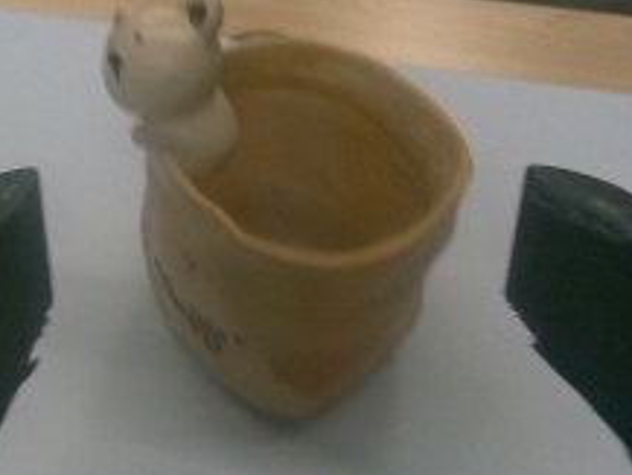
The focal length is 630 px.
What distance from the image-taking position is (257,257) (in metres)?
0.140

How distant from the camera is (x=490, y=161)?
0.845 ft

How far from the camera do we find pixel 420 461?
18.1 centimetres

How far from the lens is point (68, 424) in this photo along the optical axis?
0.175 metres

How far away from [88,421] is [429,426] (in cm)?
9.7

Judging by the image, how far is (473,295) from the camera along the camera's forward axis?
0.218 metres

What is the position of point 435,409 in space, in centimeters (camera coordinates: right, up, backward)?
(3.4, -5.0, -19.1)

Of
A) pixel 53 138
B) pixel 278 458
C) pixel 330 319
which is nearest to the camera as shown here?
pixel 330 319

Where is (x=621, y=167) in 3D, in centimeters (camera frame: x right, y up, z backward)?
(11.8, 2.8, -26.2)

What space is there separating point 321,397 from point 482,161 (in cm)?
12.6

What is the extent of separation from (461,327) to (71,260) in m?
0.131

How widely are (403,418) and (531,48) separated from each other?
23.4 cm

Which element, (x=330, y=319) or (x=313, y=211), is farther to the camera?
(x=313, y=211)

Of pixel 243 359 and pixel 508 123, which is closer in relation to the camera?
pixel 243 359

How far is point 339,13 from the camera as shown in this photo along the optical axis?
0.353 m

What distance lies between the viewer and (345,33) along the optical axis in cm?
34.1

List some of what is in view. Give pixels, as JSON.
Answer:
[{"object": "tan bear cup", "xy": [304, 260]}]

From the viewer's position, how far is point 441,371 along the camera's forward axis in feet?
0.653
